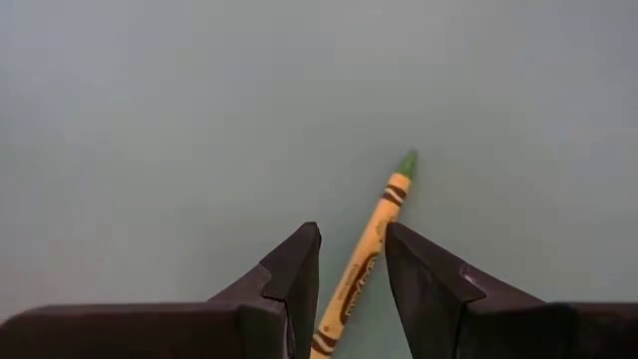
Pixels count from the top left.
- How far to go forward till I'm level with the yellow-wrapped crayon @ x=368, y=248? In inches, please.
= 0.7
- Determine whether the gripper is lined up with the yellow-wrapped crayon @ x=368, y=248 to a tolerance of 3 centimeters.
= Yes.
